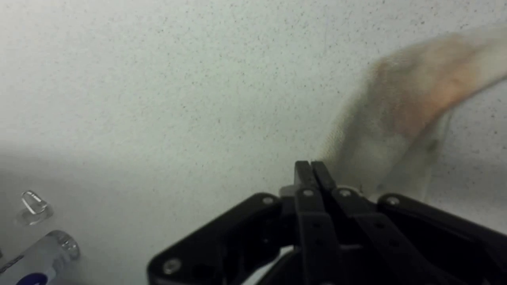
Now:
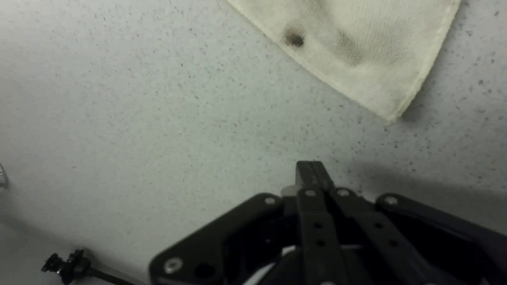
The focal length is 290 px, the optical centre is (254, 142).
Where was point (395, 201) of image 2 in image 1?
on the gripper
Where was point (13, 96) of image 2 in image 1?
[108, 198]
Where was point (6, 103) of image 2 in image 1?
[98, 202]
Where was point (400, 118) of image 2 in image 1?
hidden
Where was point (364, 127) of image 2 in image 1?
hidden
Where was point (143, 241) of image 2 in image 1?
out of view
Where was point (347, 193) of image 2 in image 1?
on the gripper
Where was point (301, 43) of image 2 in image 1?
hidden
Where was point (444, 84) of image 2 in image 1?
hidden
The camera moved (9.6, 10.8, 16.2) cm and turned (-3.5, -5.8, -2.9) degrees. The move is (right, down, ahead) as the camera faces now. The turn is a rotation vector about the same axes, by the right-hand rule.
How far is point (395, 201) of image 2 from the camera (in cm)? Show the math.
Same point in image 1: it moves with the camera, so can't triangulate
Depth by eye ≈ 11.8 cm
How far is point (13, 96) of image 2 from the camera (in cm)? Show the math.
Same point in image 1: (108, 198)
Lens distortion: small
With the camera's turn undone = (108, 198) rotated by (3.5, 5.8, 2.9) degrees = (142, 171)
Parallax in x = 142 - 13 = 129 px
Pixels from centre = 142 - 254 = -112 px
Depth = (focal length * move right - pixels from centre * move ahead) / parallax = (290 * 9.6 - (-112) * 16.2) / 129 = (2784 - (-1814.4)) / 129 = 4598.4 / 129 = 35.6 cm
